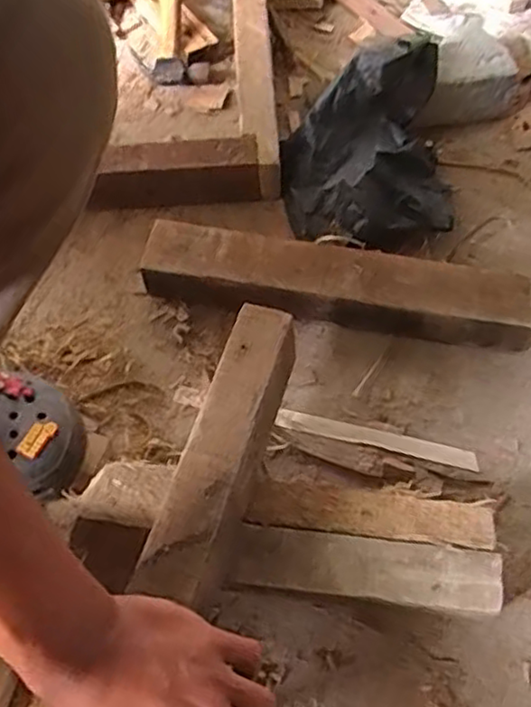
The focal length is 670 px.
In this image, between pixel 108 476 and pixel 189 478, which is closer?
pixel 189 478

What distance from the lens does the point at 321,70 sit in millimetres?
818

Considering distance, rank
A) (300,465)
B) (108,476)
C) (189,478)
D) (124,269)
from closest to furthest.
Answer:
1. (189,478)
2. (108,476)
3. (300,465)
4. (124,269)

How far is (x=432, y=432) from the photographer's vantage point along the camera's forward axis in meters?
0.599

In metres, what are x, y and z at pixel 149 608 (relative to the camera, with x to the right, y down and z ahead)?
(-0.066, 0.146, 0.390)

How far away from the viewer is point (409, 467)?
57.8 centimetres

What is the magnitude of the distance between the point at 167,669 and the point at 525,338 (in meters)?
0.434

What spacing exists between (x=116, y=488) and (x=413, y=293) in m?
0.313

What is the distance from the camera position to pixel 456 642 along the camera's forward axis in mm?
508

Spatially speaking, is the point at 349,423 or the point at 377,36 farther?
the point at 377,36

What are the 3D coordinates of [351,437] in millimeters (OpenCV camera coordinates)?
(78, 75, 598)

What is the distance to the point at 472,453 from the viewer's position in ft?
1.924

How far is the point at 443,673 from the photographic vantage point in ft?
1.641

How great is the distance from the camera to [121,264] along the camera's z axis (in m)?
0.691

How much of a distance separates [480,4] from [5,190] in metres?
0.861

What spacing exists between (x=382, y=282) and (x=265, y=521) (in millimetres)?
251

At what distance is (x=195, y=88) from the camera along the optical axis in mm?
819

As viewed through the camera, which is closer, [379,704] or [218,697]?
[218,697]

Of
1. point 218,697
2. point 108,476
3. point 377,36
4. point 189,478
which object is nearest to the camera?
point 218,697

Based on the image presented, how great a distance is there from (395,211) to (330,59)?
29.8cm

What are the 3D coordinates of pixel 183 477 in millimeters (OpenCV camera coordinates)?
(-54, 83, 451)

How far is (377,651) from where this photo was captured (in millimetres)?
509

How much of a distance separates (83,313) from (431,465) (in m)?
0.358
